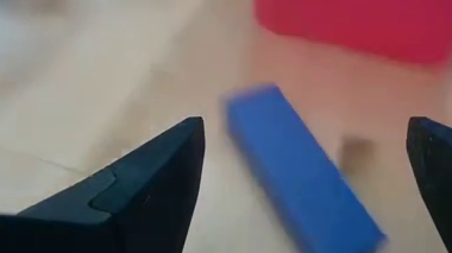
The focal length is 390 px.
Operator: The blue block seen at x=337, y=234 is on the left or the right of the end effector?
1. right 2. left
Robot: 1
